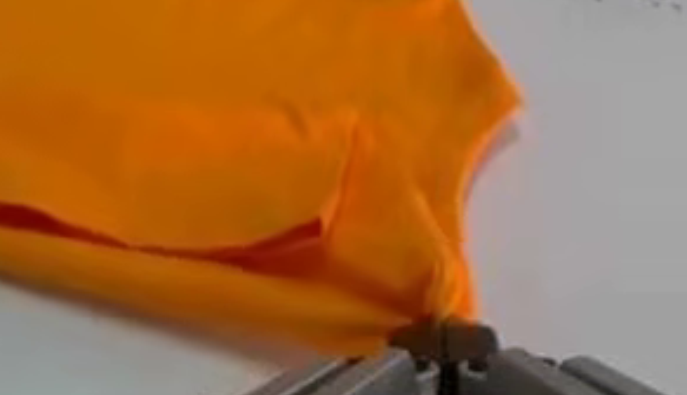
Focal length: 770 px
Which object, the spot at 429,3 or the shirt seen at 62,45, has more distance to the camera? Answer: The spot at 429,3
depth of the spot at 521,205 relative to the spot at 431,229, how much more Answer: About 46 millimetres
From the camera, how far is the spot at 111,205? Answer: About 277 millimetres
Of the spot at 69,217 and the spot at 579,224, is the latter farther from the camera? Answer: Yes
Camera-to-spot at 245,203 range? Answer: About 283 millimetres
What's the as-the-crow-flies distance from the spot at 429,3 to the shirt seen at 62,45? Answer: About 186 millimetres
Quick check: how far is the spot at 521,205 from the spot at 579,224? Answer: About 26 millimetres
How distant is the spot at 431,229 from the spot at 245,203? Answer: About 68 millimetres
